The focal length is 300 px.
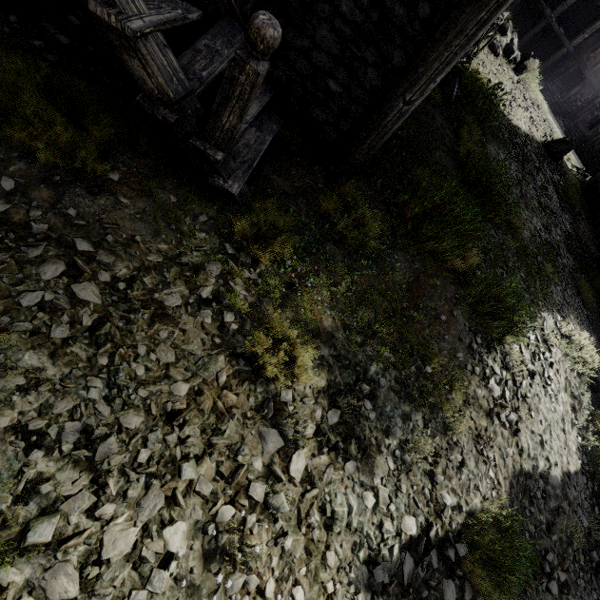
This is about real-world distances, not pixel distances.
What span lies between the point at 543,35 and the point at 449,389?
3174 centimetres

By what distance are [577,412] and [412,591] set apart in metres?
6.05

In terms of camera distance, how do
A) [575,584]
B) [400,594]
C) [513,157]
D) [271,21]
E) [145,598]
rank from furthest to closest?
[513,157], [575,584], [400,594], [271,21], [145,598]

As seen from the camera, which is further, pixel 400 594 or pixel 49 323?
pixel 400 594

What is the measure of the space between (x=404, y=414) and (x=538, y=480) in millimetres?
3020

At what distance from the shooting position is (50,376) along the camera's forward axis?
239 cm

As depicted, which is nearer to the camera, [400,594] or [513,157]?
[400,594]

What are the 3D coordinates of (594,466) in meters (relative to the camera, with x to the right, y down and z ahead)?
(6.19, 3.50, 6.40)

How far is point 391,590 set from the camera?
316 centimetres

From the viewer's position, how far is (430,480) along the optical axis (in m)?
4.04

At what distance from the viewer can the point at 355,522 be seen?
10.7 feet

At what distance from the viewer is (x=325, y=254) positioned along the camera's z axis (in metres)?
4.52

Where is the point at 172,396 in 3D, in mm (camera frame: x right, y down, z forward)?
(-1171, 893, 2796)

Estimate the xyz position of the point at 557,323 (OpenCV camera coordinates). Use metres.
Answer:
(6.29, 0.58, 7.44)

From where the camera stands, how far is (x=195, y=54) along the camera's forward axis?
11.7 feet

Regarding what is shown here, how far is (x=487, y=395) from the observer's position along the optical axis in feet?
16.5

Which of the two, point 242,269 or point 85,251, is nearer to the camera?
point 85,251

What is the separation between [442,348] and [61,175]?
5411 millimetres

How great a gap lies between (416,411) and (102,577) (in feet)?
12.4

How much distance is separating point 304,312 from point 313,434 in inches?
57.1

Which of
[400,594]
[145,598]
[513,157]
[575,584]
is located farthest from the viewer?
[513,157]

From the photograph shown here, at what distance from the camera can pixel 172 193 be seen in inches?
142

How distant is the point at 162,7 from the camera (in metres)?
3.02
